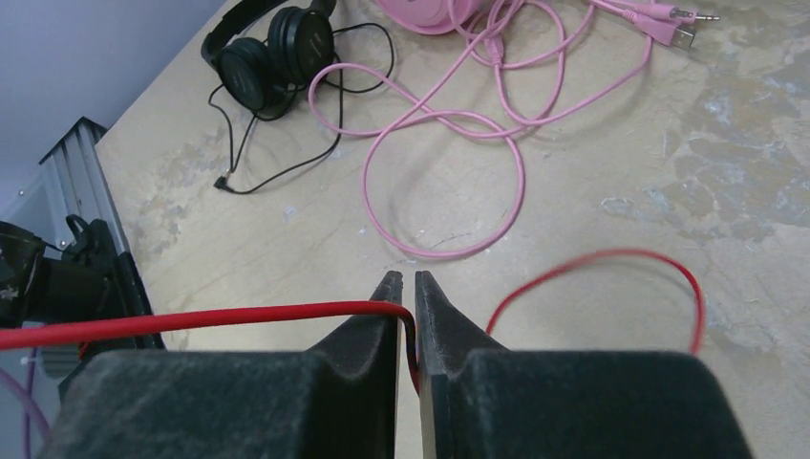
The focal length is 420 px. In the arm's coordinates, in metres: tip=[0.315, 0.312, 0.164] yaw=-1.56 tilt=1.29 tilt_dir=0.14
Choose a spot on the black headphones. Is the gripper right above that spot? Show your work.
Black headphones: pixel (266, 71)
Where the gripper would land: (501, 333)
Error right in the picture ≈ -0.192 m
Error up in the picture ≈ 0.245 m
Picture right, in the arm's axes = (cos(yaw), sin(yaw)) = (cos(-1.56), sin(-1.56)) = (0.011, -1.000)
Picture up, in the arm's axes = (-sin(yaw), cos(yaw)) = (1.000, 0.011)
Move = error right * picture right + error up * picture up = -0.192 * (0.011, -1.000) + 0.245 * (1.000, 0.011) = (0.243, 0.195) m
New position = tip + move = (0.315, 0.312) + (0.243, 0.195) = (0.558, 0.507) m
Length of the move = sqrt(0.243^2 + 0.195^2) = 0.312 m
Lined up (within 0.02 m)? 0.312 >= 0.02, so no
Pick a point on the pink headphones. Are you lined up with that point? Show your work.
Pink headphones: pixel (423, 19)
Where the gripper would land: (501, 333)
Error right in the picture ≈ -0.035 m
Error up in the picture ≈ 0.250 m
Picture right, in the arm's axes = (cos(yaw), sin(yaw)) = (cos(-1.56), sin(-1.56)) = (0.011, -1.000)
Picture up, in the arm's axes = (-sin(yaw), cos(yaw)) = (1.000, 0.011)
Move = error right * picture right + error up * picture up = -0.035 * (0.011, -1.000) + 0.250 * (1.000, 0.011) = (0.250, 0.038) m
New position = tip + move = (0.315, 0.312) + (0.250, 0.038) = (0.565, 0.350) m
Length of the move = sqrt(0.250^2 + 0.038^2) = 0.253 m
Lined up (within 0.02 m)? 0.253 >= 0.02, so no
